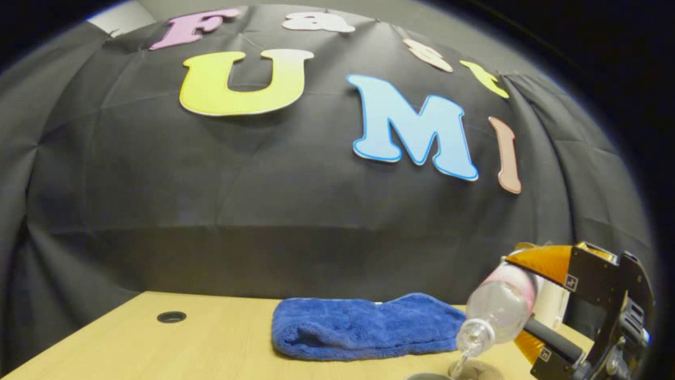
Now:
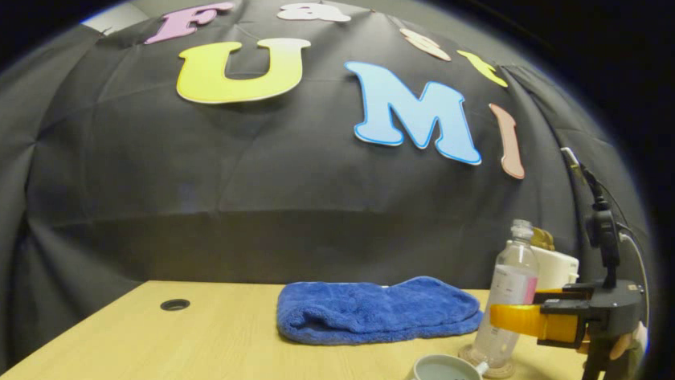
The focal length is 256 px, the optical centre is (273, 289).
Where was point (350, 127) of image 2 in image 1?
[349, 142]
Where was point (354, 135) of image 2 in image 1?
[353, 151]
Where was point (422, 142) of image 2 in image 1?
[419, 158]
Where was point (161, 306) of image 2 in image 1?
[158, 318]
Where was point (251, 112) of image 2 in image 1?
[253, 126]
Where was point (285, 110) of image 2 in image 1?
[286, 124]
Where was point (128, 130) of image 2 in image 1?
[131, 140]
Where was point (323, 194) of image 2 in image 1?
[320, 210]
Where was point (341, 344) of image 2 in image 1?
[334, 360]
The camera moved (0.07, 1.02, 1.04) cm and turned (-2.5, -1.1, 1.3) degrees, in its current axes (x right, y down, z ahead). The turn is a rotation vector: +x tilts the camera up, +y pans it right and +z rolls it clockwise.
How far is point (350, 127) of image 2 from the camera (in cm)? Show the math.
In image 1: (349, 142)
Lens distortion: too large to triangulate
Depth ≈ 46.0 cm
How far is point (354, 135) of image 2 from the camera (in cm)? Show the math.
In image 1: (353, 151)
Lens distortion: too large to triangulate
Depth ≈ 46.6 cm
